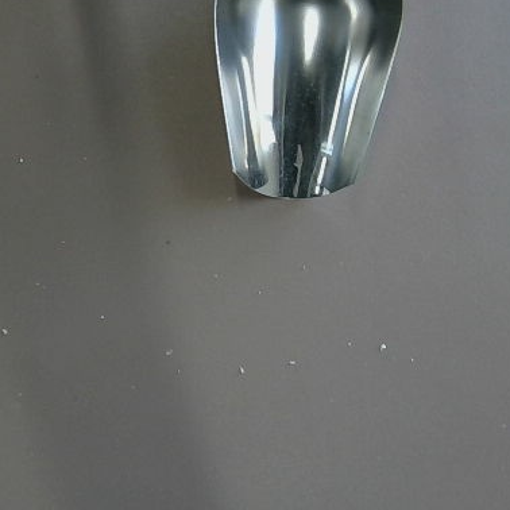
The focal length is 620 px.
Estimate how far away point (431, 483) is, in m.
0.348
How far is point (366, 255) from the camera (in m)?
0.353
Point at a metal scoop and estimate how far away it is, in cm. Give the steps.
Location: (308, 4)
Opposite edges: (216, 30), (398, 30)
Size in the image = 398 − 216 = 182 px
True size ≈ 9.4 cm
Depth = focal length × true size / size in the image = 620 × 9.4 / 182 = 32.0 cm
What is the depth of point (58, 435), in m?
0.356
